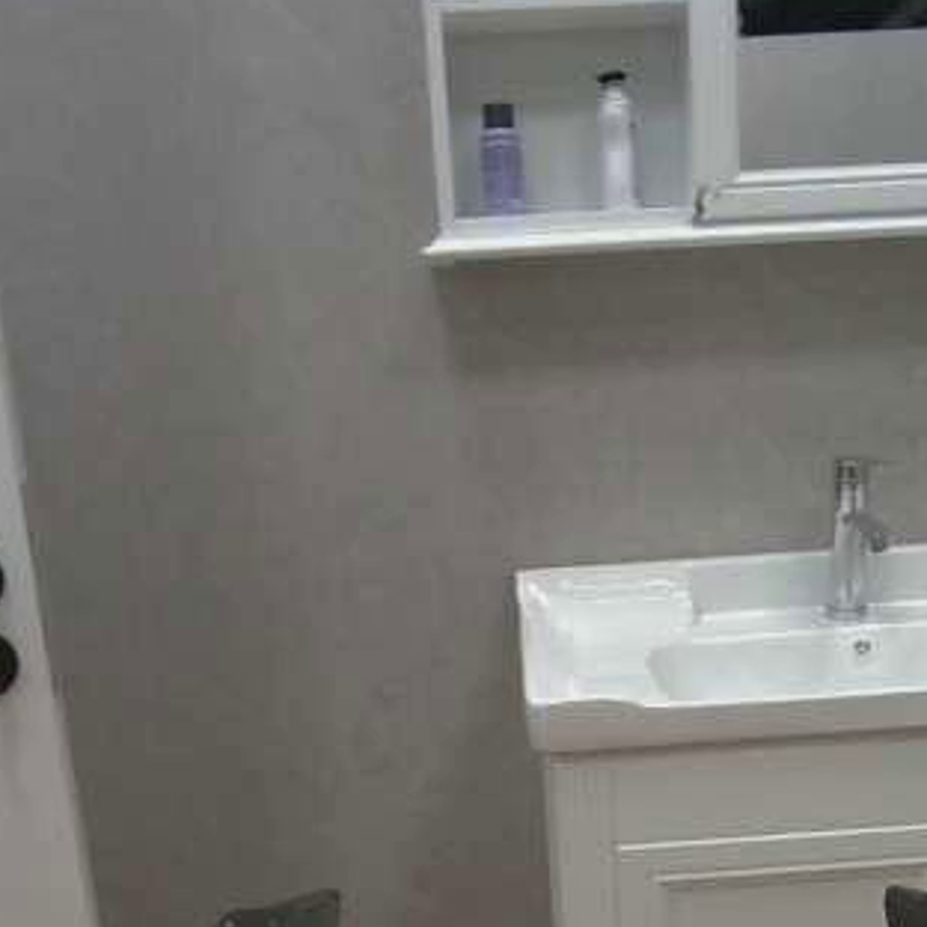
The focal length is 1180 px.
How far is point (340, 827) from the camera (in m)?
1.513
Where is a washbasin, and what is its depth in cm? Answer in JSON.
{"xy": [711, 649], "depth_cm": 134.5}
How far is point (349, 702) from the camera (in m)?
1.474
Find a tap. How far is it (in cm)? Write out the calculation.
Location: (863, 536)
Edge pixels: (855, 618), (865, 460)
Span in the image = sqrt((865 - 855)**2 + (618 - 460)**2) = 158 px
Actual span ~ 18.8 cm
Distance from the camera = focal length * actual span / span in the image = 1180 * 18.8 / 158 = 140.4 cm
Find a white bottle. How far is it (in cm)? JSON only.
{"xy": [619, 114], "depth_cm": 127.4}
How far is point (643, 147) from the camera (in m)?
1.338
